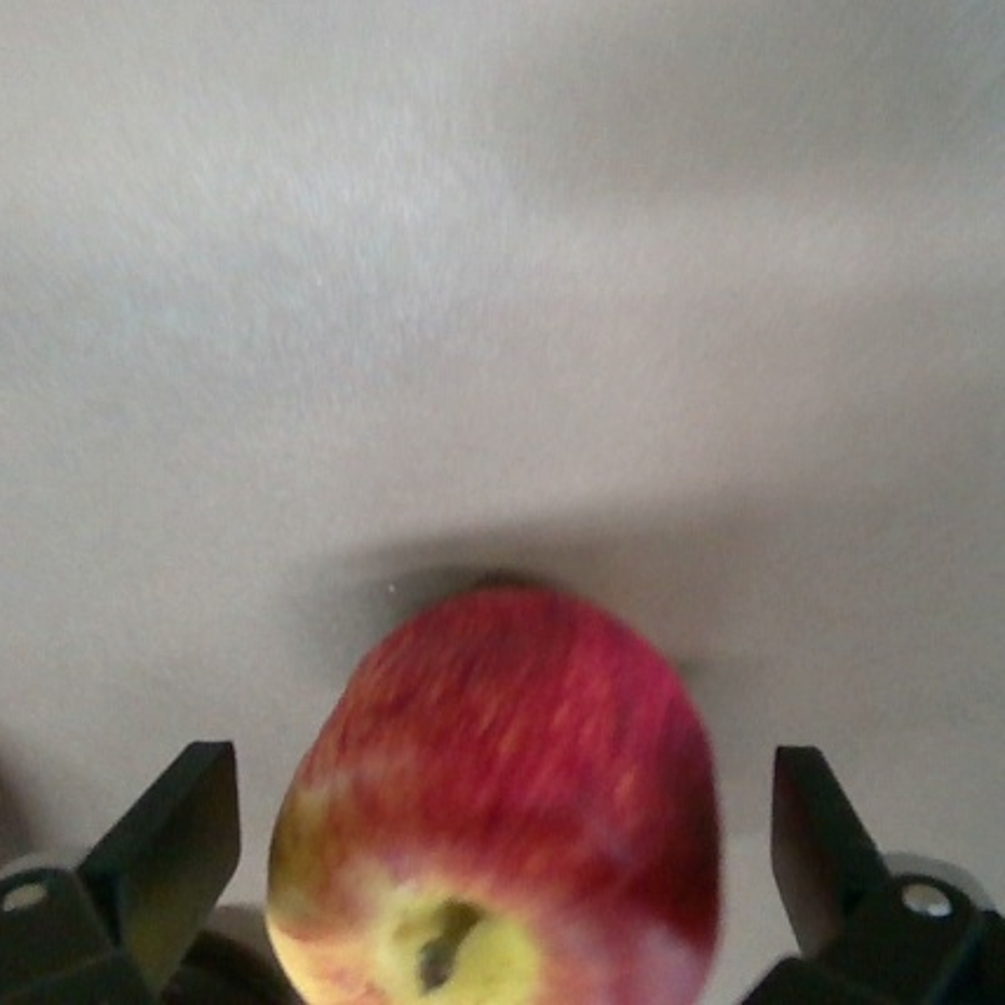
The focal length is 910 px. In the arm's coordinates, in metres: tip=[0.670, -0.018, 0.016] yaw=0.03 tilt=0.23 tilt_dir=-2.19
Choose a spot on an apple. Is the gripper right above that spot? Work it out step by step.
Apple: at (498, 830)
Going straight down, the gripper lands at: (526, 725)
Gap right in the picture ≈ 0.009 m (measured in the arm's xy plane; from this camera angle, the point appears left of the landing spot)
Gap up in the picture ≈ 0.028 m (measured in the arm's xy plane; from this camera angle, the point appears below the landing spot)
Picture right, in the arm's axes = (cos(yaw), sin(yaw)) = (cos(0.03), sin(0.03)) = (1.000, 0.030)
Picture up, in the arm's axes = (-sin(yaw), cos(yaw)) = (-0.030, 1.000)
Move = gap right × picture right + gap up × picture up = 0.009 × (1.000, 0.030) + 0.028 × (-0.030, 1.000) = (0.008, 0.028) m
Target = tip + move = (0.670, -0.018) + (0.008, 0.028) = (0.678, 0.010) m
Length of the move = √(0.008² + 0.028²) = 0.029 m
Lined up (within 0.02 m)? 0.029 ≥ 0.02, so no
